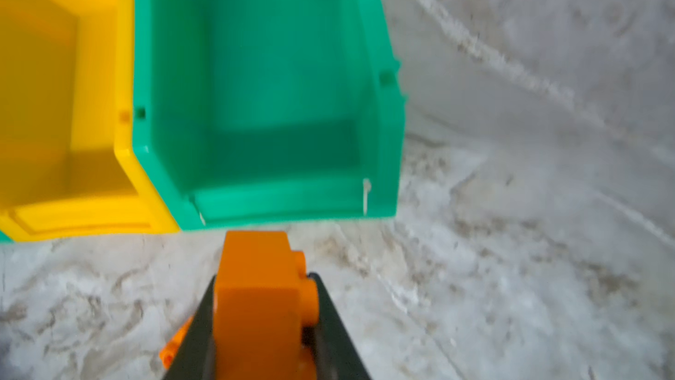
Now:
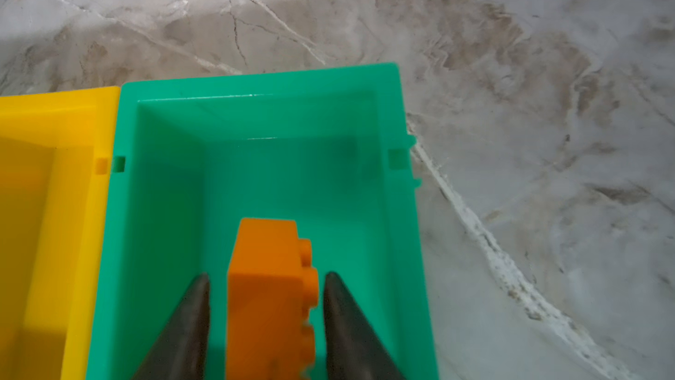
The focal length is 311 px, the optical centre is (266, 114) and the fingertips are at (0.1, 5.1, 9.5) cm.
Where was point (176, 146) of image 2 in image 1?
out of view
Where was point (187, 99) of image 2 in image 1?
out of view
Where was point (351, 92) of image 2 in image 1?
out of view
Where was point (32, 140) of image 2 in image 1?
[60, 0]
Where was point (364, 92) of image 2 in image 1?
out of view
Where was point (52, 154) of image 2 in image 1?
[77, 21]
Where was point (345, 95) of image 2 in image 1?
out of view
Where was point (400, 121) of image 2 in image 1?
out of view
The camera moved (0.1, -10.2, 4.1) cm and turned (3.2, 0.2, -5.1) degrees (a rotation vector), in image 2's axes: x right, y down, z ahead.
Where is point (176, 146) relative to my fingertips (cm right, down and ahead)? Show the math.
Same point in image 1: out of view, so can't triangulate
Depth by eye ≈ 16.6 cm
Right of the camera = (x − centre x) × depth ÷ focal length = (176 − 266) × 16.6 ÷ 311 = -4.8 cm
Down from the camera = (y − centre y) × depth ÷ focal length = (146 − 114) × 16.6 ÷ 311 = 1.7 cm
Offset = (right, down, depth) − fingertips = (-4.8, 1.7, 16.6) − (0.1, 5.1, 9.5) = (-4.9, -3.4, 7.1) cm
If I closed now, would that point be between the fingertips? no
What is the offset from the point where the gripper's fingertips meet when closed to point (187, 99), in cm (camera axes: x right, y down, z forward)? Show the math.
Same point in image 1: out of view, so can't triangulate
Depth by eye ≈ 13.6 cm
Right of the camera = (x − centre x) × depth ÷ focal length = (187 − 266) × 13.6 ÷ 311 = -3.5 cm
Down from the camera = (y − centre y) × depth ÷ focal length = (99 − 114) × 13.6 ÷ 311 = -0.7 cm
Offset = (right, down, depth) − fingertips = (-3.5, -0.7, 13.6) − (0.1, 5.1, 9.5) = (-3.6, -5.8, 4.1) cm
If I closed now, would that point be between the fingertips? no
